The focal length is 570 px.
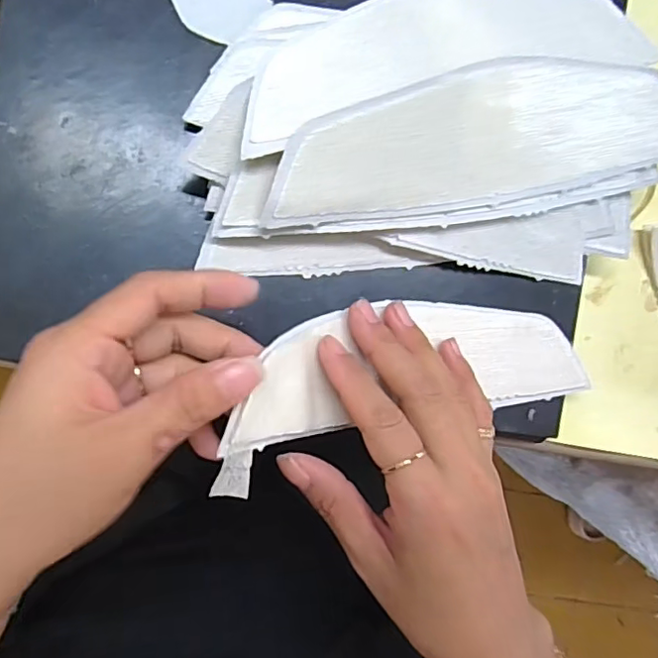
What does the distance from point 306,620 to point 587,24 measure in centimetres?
35.5

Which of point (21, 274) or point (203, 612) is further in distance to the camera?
point (203, 612)

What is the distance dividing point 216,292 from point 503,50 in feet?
0.518

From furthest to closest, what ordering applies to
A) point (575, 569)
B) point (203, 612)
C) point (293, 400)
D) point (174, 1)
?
point (575, 569)
point (203, 612)
point (174, 1)
point (293, 400)

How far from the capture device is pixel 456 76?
240 mm

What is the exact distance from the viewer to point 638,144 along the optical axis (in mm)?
283

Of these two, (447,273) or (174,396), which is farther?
(447,273)

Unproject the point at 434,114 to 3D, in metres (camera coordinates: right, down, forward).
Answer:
(0.041, -0.087, 0.241)

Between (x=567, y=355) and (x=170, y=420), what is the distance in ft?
0.674

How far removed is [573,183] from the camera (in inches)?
10.95

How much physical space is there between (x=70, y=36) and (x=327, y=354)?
186mm

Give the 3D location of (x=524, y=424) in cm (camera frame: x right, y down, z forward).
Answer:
(9.8, 4.9, 30.3)

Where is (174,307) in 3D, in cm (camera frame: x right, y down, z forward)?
(-5.8, -0.8, 20.6)

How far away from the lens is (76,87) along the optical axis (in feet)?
0.836

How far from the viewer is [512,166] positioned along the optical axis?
0.869 feet

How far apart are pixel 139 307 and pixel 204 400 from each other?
40 mm

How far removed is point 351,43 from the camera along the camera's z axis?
0.244 m

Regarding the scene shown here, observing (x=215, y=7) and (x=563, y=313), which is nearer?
(x=215, y=7)

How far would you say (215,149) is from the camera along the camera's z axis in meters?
0.245

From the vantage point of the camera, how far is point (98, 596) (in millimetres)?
362

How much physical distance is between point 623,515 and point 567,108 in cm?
40.8

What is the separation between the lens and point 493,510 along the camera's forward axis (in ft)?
0.787

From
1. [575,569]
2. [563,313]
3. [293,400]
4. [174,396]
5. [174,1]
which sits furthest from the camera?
[575,569]
